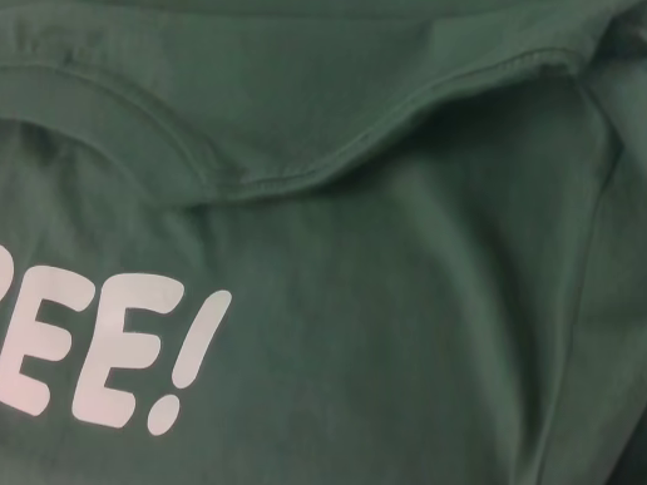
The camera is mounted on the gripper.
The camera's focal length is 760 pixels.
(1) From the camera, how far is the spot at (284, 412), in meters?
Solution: 0.241 m.
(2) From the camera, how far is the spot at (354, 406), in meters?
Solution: 0.231 m.
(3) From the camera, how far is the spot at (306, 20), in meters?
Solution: 0.282 m.
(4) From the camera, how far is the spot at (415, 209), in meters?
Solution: 0.241 m.
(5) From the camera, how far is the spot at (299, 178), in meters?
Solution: 0.261 m.
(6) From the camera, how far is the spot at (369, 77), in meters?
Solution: 0.262 m.
